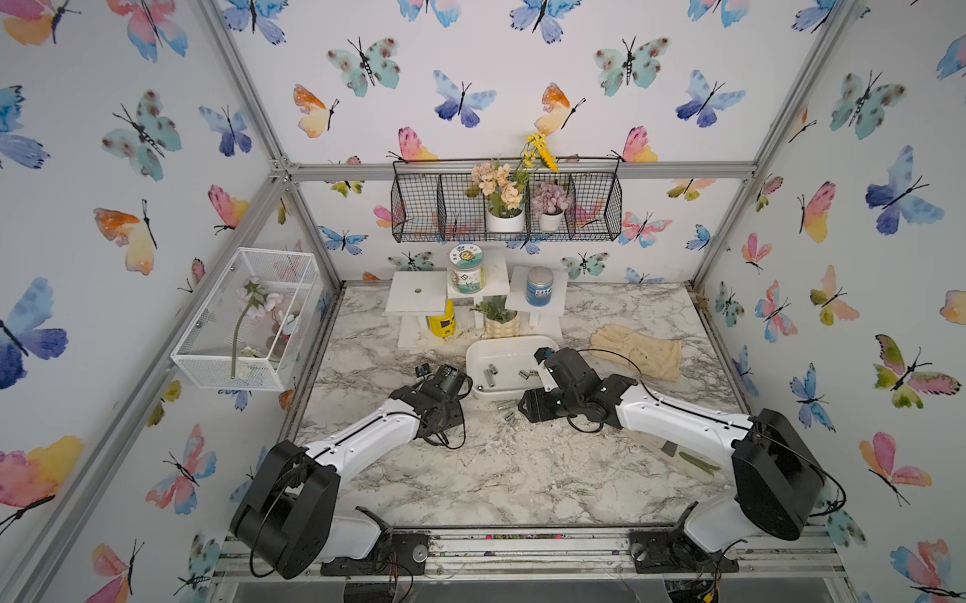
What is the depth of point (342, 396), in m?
0.982
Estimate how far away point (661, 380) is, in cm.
100.5
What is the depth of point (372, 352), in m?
1.072
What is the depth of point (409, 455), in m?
0.888
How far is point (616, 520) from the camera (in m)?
0.797
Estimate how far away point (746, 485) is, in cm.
45.0
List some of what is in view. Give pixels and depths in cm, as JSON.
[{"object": "long chrome hex socket", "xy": [490, 372], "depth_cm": 100.9}, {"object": "white tiered display stand", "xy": [414, 296], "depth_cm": 99.1}, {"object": "green lidded white jar", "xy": [466, 260], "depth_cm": 84.1}, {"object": "aluminium front rail", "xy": [774, 549], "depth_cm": 76.9}, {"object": "small potted green plant", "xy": [499, 322], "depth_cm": 100.3}, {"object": "blue can", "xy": [539, 282], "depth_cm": 90.6}]
